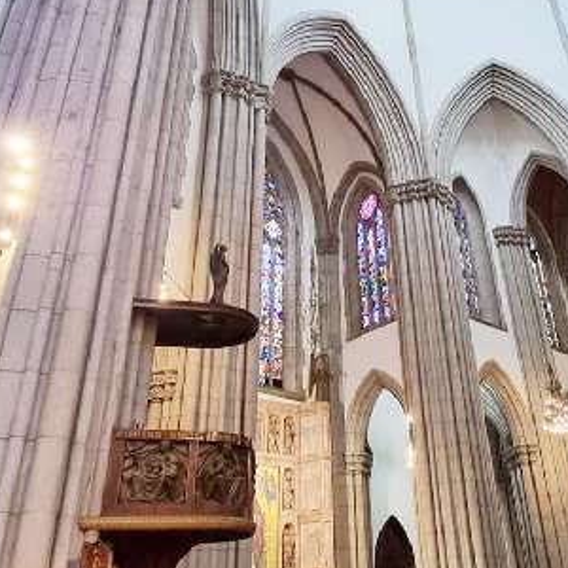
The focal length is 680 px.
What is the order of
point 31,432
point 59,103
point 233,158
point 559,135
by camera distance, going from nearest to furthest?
point 31,432
point 59,103
point 233,158
point 559,135

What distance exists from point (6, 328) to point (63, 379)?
1.70 ft

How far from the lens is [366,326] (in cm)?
1659

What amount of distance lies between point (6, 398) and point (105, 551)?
114cm

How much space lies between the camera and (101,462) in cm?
479

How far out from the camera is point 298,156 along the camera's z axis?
18.7 meters

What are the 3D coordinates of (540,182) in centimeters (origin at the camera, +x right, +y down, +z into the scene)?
(772, -304, 1945)

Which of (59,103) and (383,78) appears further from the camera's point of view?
(383,78)

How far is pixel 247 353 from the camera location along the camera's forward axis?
848 centimetres

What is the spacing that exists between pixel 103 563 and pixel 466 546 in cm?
820

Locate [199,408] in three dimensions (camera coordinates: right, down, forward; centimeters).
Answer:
(-93, 139, 817)

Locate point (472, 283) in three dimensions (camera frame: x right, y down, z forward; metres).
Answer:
(4.74, -0.04, 16.67)

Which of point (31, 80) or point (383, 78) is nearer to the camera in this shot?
point (31, 80)

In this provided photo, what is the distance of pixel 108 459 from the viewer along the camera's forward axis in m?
4.79

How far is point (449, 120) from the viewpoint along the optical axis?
1533 centimetres

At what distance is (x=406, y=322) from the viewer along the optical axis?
42.0 feet

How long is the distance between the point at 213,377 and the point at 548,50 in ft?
40.6

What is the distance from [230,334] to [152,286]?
766 millimetres

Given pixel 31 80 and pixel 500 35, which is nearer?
pixel 31 80

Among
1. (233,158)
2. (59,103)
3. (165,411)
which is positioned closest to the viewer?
(59,103)

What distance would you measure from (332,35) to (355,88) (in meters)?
1.29

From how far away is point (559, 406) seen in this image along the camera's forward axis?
41.3 ft

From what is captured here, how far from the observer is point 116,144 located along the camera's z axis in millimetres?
5558
